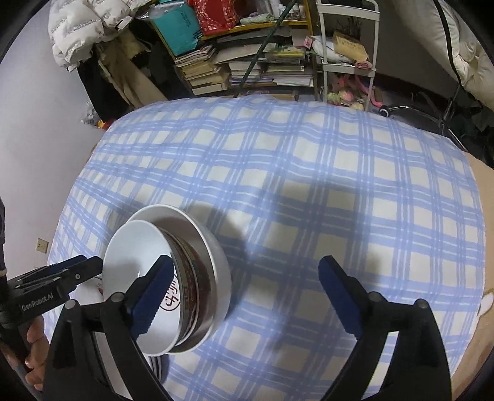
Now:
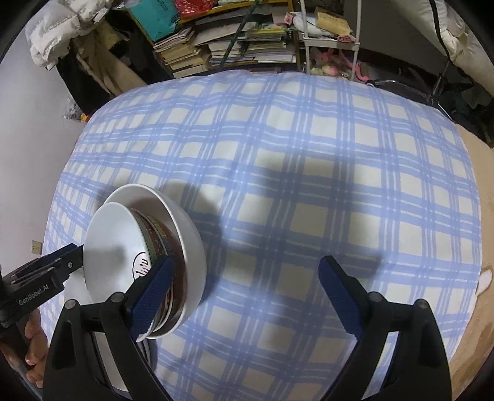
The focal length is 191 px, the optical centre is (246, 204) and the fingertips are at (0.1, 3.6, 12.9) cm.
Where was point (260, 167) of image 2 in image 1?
[286, 197]
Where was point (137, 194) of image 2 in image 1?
[164, 213]
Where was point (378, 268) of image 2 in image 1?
[390, 294]
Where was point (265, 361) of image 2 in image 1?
[279, 378]
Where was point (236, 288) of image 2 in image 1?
[258, 310]
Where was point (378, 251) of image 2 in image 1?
[391, 279]
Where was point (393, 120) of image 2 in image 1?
[408, 153]
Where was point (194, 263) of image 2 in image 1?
[221, 285]
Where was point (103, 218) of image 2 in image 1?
[128, 234]
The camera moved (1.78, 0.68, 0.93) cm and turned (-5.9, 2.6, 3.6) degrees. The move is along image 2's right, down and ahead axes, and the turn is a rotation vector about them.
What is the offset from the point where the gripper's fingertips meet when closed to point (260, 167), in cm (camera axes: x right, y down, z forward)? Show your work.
Same point in image 1: (286, 197)
Lens distortion: small
With the camera's turn undone = (286, 197) rotated by (5.9, -2.6, -3.6) degrees = (276, 175)
Disparity in x = 276 − 260 = 16 px
Pixels from centre = 276 − 246 = 30 px
Depth = (focal length × move right − pixels from centre × move ahead) / disparity = (191 × 1.78 − 30 × 0.93) / 16 = (339.98 − 27.9) / 16 = 312.08 / 16 = 19.5 cm
Right of the camera = (x − centre x) × depth / focal length = (260 − 246) × 19.5 / 191 = 1.4 cm
Down from the camera = (y − centre y) × depth / focal length = (167 − 204) × 19.5 / 191 = -3.8 cm
Offset = (right, down, depth) − fingertips = (1.4, -3.8, 19.5) − (0.1, 3.6, 12.9) = (1.3, -7.4, 6.6) cm
Would the fingertips close on that exact spot? no
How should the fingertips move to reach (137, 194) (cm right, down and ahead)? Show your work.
Same point in image 1: (164, 213)
Lens distortion: too large to triangulate
Depth ≈ 15.1 cm
Right of the camera ≈ -9.8 cm
Down from the camera ≈ -0.9 cm
Offset = (right, down, depth) − fingertips = (-9.8, -0.9, 15.1) − (0.1, 3.6, 12.9) = (-9.9, -4.5, 2.2) cm
Would the fingertips close on that exact spot? no
